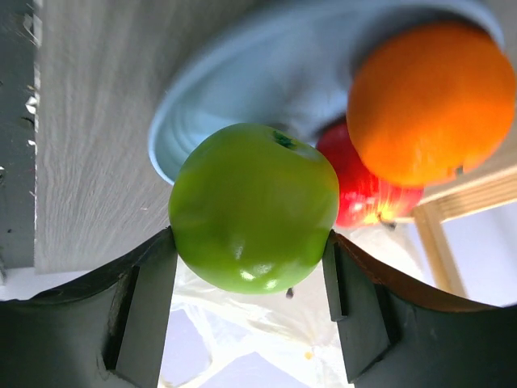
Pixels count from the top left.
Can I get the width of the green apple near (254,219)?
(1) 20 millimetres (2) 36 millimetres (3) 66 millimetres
3

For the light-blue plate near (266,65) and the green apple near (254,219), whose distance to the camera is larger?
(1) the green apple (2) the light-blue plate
2

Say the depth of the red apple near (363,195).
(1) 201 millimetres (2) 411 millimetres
1

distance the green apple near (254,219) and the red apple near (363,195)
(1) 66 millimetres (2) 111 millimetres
2

